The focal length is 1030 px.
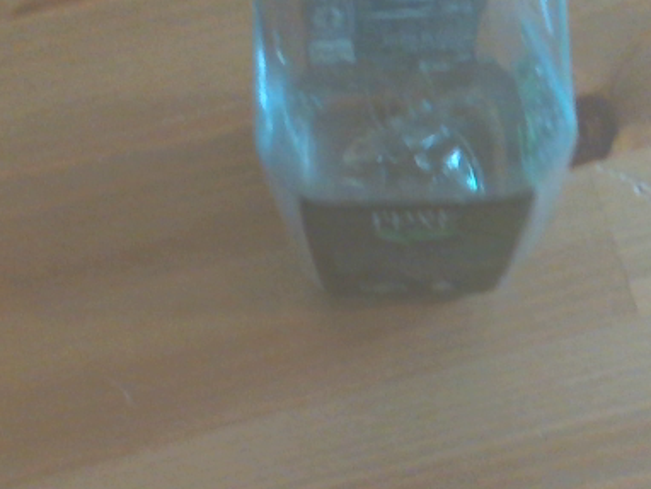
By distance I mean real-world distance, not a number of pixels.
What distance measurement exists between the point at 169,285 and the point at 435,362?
0.083 metres

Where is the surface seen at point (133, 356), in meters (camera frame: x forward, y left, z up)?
(0.306, 0.057, -0.034)

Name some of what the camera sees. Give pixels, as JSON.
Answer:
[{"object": "bottle", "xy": [409, 89]}]

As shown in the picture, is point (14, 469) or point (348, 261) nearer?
point (348, 261)

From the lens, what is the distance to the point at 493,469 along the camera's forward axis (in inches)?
11.49

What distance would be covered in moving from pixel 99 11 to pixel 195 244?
84mm

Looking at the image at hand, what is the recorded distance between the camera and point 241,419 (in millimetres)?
300

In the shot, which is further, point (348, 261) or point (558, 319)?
point (558, 319)

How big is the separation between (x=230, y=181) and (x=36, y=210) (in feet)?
0.199

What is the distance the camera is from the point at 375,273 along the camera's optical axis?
0.886 ft

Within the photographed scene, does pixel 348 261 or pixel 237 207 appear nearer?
pixel 348 261

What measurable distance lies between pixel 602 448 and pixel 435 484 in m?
0.048

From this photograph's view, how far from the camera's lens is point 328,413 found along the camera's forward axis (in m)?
0.298

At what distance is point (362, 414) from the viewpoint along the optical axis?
0.298m

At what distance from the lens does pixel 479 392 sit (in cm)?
29.7

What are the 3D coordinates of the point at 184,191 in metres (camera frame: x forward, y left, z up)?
(0.317, 0.043, 0.016)

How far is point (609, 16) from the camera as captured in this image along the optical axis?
32.1cm

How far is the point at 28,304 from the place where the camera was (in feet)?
1.024
